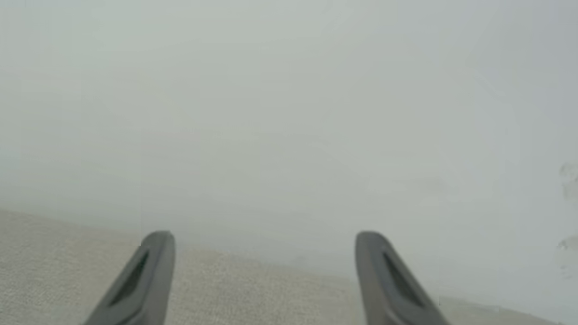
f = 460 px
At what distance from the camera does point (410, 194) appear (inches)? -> 24 in from the camera.
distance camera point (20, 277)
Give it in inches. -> It's roughly 14 in from the lens.
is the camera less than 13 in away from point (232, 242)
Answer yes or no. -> no
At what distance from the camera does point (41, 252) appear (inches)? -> Looks like 16 in.
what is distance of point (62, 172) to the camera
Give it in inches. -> Close to 25 in.
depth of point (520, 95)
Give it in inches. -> Its depth is about 22 in.
